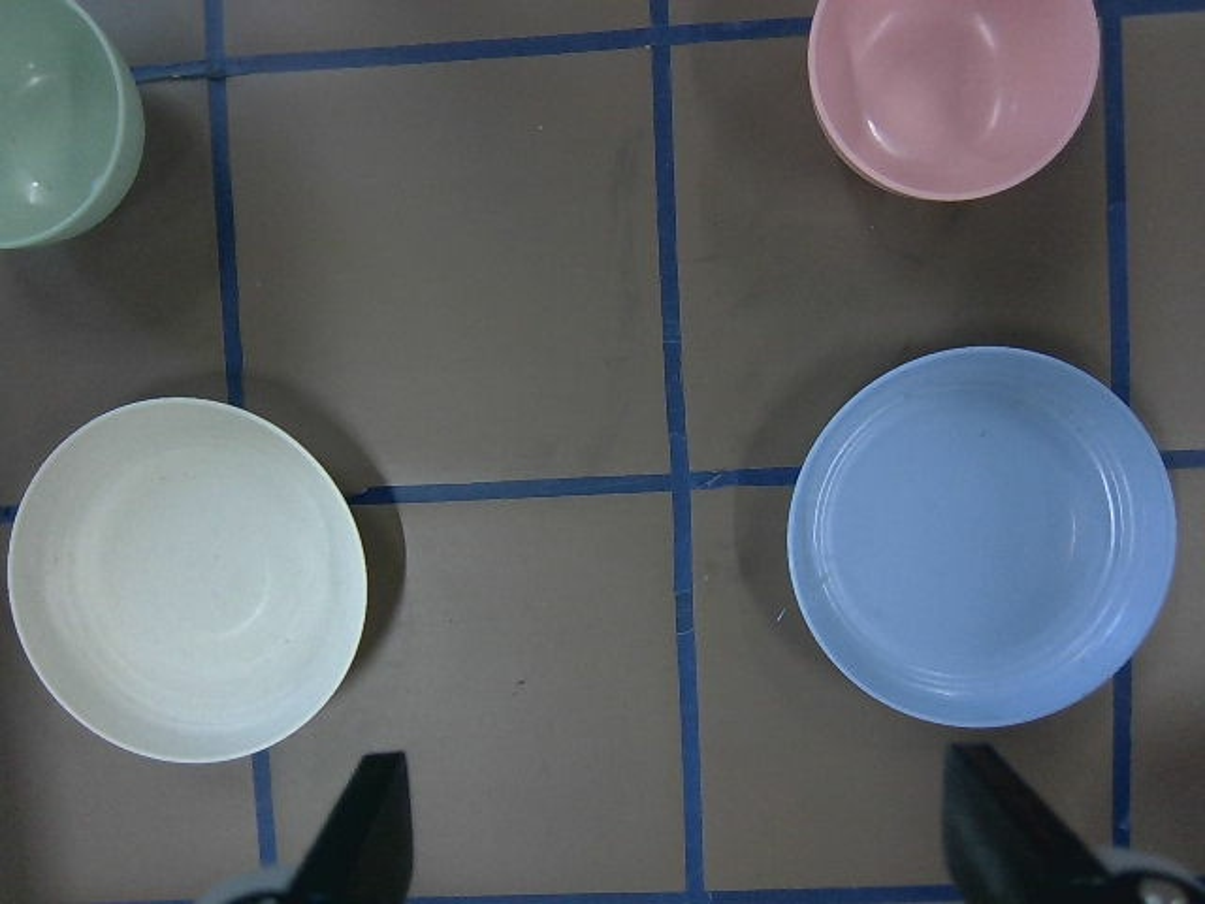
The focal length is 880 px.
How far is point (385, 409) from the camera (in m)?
0.491
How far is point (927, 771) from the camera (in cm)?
49.0
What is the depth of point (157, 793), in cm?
51.0
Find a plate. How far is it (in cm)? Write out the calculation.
Pixel: (981, 532)
Edge pixels: (845, 674), (1119, 399)
Apparent size = √((1119 - 845)² + (674 - 399)²) = 388 px
Physical size ≈ 20.0 cm
Distance = focal length × physical size / apparent size = 880 × 20.0 / 388 = 45.4 cm
